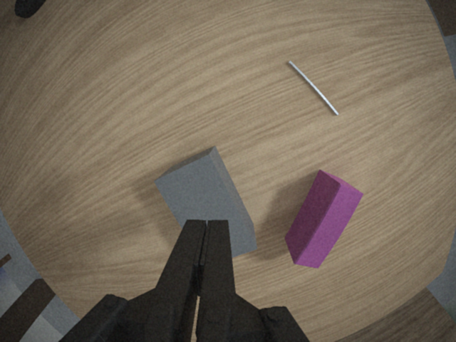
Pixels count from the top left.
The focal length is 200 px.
If we only count the gripper's forward direction, how far is the spot at pixel (x=69, y=238) from the fingertips in m? Use a full sentence.
The approach-axis offset between the TCP and the spot at pixel (x=69, y=238) is 0.081 metres.
The gripper needs to line up with the block at (x=321, y=219); what side-to-side move does that take in m? Use a full sentence.
Centering the tool tip on the block at (x=321, y=219) calls for a sideways translation of 0.078 metres to the right.
Must the jaws be moved left so they line up with the driver bit? True or false?
False.
What side-to-side motion aligns the claw with the spot at pixel (x=305, y=115) in m? Use a full sentence.
To line the gripper up with the spot at pixel (x=305, y=115), it needs to move 0.073 metres to the right.
State the gripper-frame displacement from the fingertips to the spot at pixel (x=93, y=14). Measure in m. Use a full sentence.
Measured from the fingertips in the gripper frame, the spot at pixel (x=93, y=14) lies 0.126 metres to the left, 0.179 metres up and 0.074 metres forward.
I need to line up with the spot at pixel (x=69, y=238). How far sideways in m? Use a full sentence.
For the fingers to line up with the spot at pixel (x=69, y=238), the hand should shift 0.201 metres to the left.
